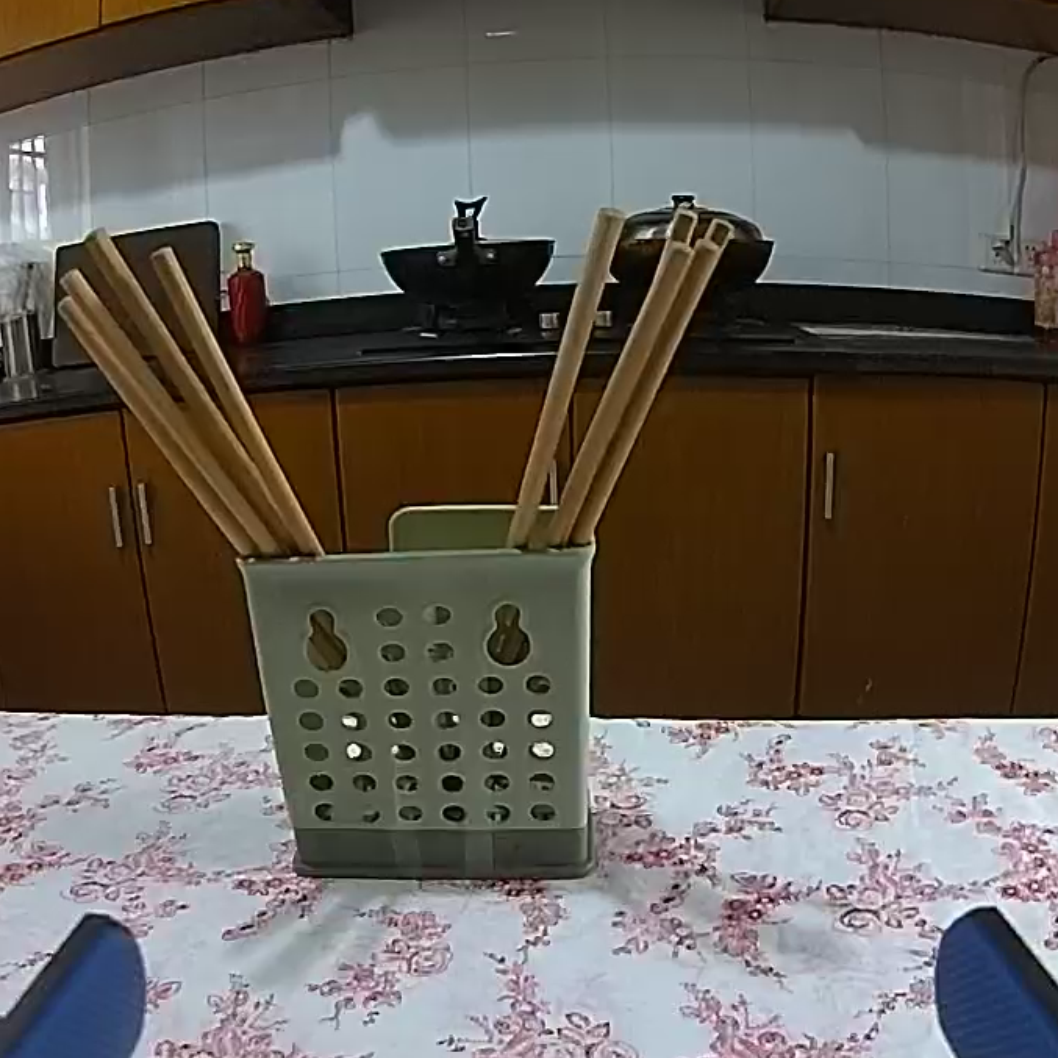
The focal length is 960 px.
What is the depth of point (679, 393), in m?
1.47
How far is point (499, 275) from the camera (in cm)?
158.4
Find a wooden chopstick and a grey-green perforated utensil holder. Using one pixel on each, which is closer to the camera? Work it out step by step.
Wooden chopstick: pixel (560, 389), depth ≈ 29.9 cm
Grey-green perforated utensil holder: pixel (421, 672), depth ≈ 36.7 cm
Comparison: 29.9 < 36.7
Closer to the camera: wooden chopstick
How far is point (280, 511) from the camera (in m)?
0.34
